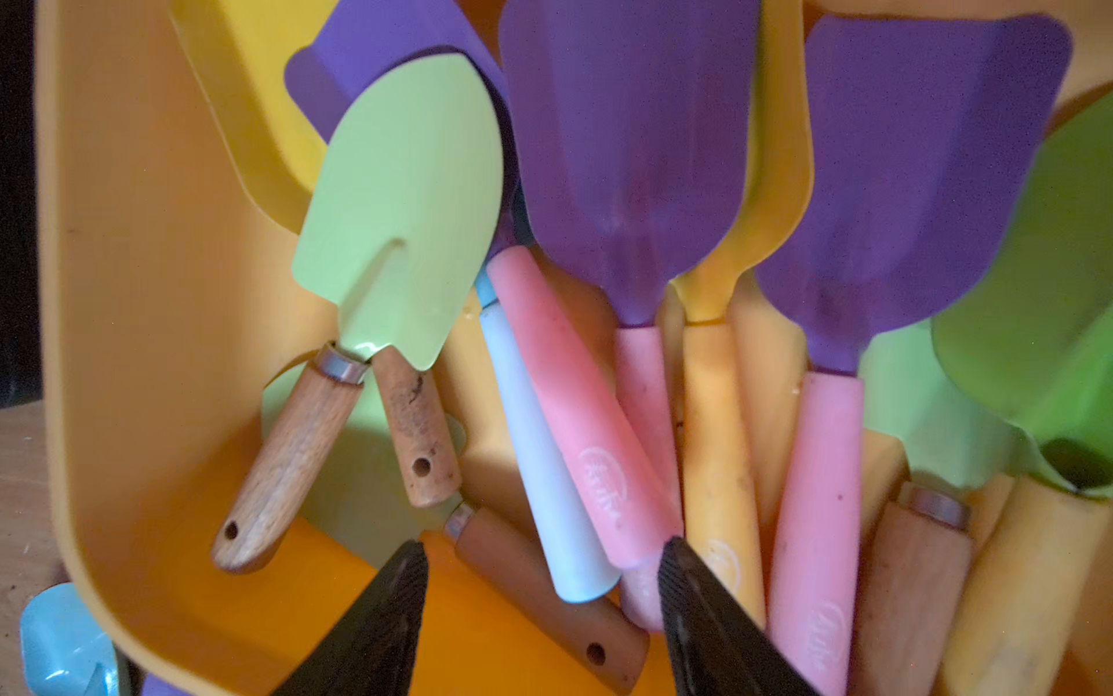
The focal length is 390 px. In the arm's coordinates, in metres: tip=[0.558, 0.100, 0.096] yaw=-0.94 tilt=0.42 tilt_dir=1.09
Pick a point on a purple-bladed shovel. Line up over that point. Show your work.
Purple-bladed shovel: pixel (628, 76)
Where the gripper would land: (568, 489)
Offset right in the image ~ 0.016 m
Offset up in the image ~ 0.122 m
Image right, in the arm's axes = (cos(yaw), sin(yaw)) = (cos(-0.94), sin(-0.94)) = (0.590, -0.808)
Image up, in the arm's axes = (-sin(yaw), cos(yaw)) = (0.808, 0.590)
Move = offset right * image right + offset up * image up = 0.016 * (0.590, -0.808) + 0.122 * (0.808, 0.590) = (0.108, 0.059) m
Target = tip + move = (0.558, 0.100) + (0.108, 0.059) = (0.666, 0.159) m
Length of the move = sqrt(0.108**2 + 0.059**2) = 0.123 m
Lined up before moving (within 0.02 m)? 0.123 >= 0.02, so no
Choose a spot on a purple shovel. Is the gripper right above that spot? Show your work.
Purple shovel: pixel (933, 97)
Where the gripper would land: (568, 489)
Offset right in the image ~ 0.100 m
Offset up in the image ~ 0.114 m
Image right, in the arm's axes = (cos(yaw), sin(yaw)) = (cos(-0.94), sin(-0.94)) = (0.590, -0.808)
Image up, in the arm's axes = (-sin(yaw), cos(yaw)) = (0.808, 0.590)
Move = offset right * image right + offset up * image up = 0.100 * (0.590, -0.808) + 0.114 * (0.808, 0.590) = (0.151, -0.014) m
Target = tip + move = (0.558, 0.100) + (0.151, -0.014) = (0.709, 0.086) m
Length of the move = sqrt(0.151**2 + (-0.014)**2) = 0.152 m
Lined up (within 0.02 m)? 0.152 >= 0.02, so no
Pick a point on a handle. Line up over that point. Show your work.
Handle: pixel (813, 576)
Where the gripper would land: (568, 489)
Offset right in the image ~ 0.080 m
Offset up in the image ~ -0.023 m
Image right, in the arm's axes = (cos(yaw), sin(yaw)) = (cos(-0.94), sin(-0.94)) = (0.590, -0.808)
Image up, in the arm's axes = (-sin(yaw), cos(yaw)) = (0.808, 0.590)
Move = offset right * image right + offset up * image up = 0.080 * (0.590, -0.808) + (-0.023) * (0.808, 0.590) = (0.029, -0.078) m
Target = tip + move = (0.558, 0.100) + (0.029, -0.078) = (0.587, 0.022) m
Length of the move = sqrt(0.029**2 + (-0.078)**2) = 0.083 m
Lined up before moving (within 0.02 m)? 0.083 >= 0.02, so no
